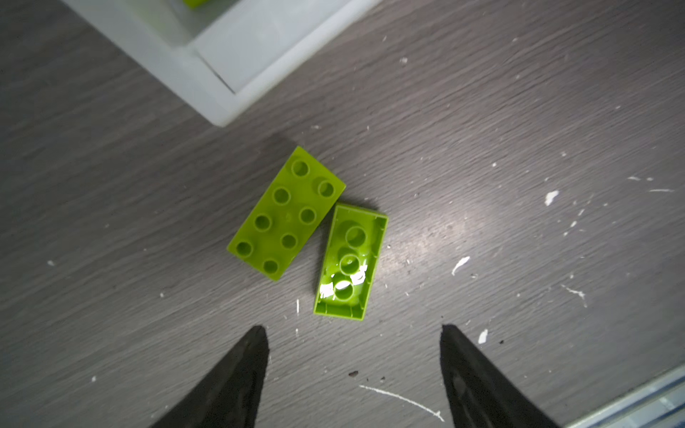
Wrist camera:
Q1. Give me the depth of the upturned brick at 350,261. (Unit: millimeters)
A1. Approximately 146 mm

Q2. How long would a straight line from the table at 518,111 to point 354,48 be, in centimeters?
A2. Approximately 10.8 cm

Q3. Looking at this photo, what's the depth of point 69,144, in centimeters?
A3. Approximately 12.3 cm

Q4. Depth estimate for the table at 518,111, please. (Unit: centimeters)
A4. Approximately 15.0 cm

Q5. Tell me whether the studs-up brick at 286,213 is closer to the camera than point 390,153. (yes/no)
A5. Yes

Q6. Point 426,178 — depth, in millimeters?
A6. Approximately 150 mm

